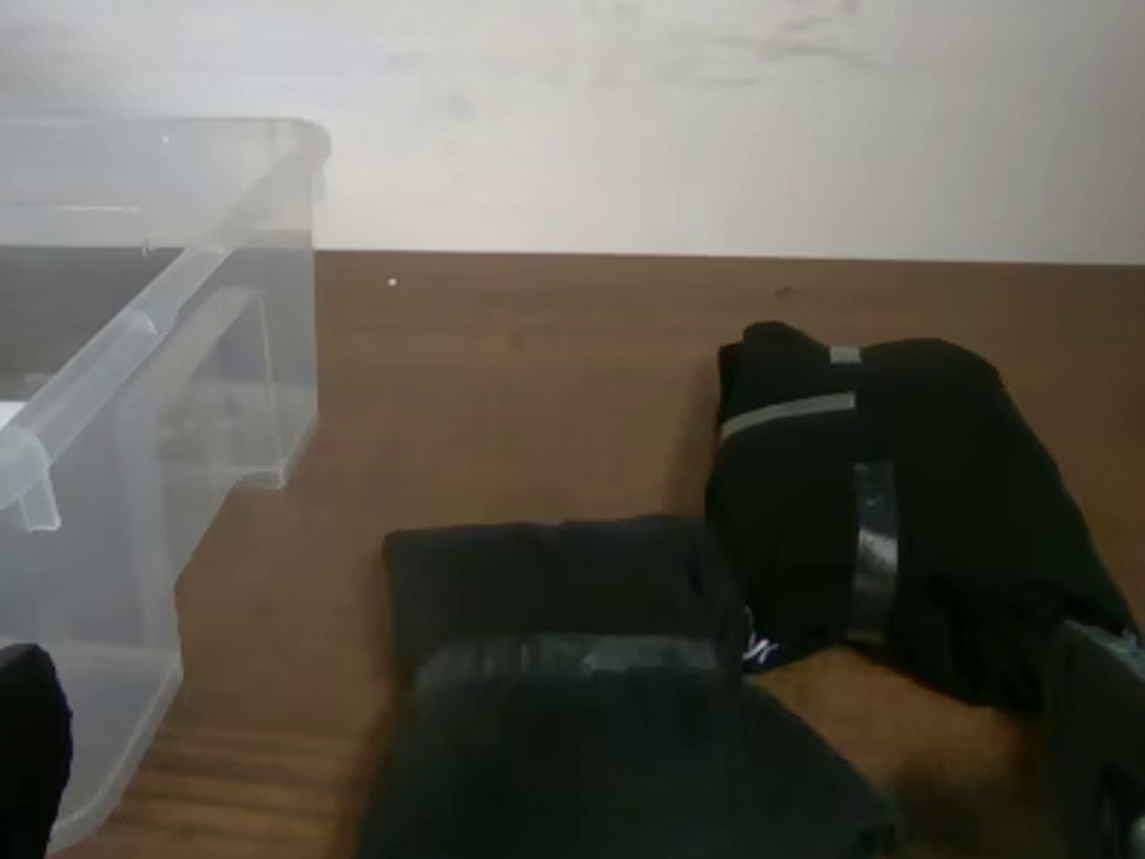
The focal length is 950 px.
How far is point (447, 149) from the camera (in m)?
0.600
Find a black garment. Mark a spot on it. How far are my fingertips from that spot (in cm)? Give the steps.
Where the fingertips would meet: at (511, 695), depth ~ 9.5 cm
Black garment: at (925, 435), depth ~ 34.5 cm
Forward = object depth - fingertip depth = 34.5 - 9.5 = 25.0 cm
Right of the fingertips ~ 15.1 cm
Down from the fingertips ~ -0.3 cm
Total distance = sqrt(forward**2 + right**2 + down**2) = sqrt(25.0**2 + 15.1**2 + (-0.3)**2) = 29.2 cm
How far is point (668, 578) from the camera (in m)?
0.307
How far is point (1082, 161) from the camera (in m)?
0.570
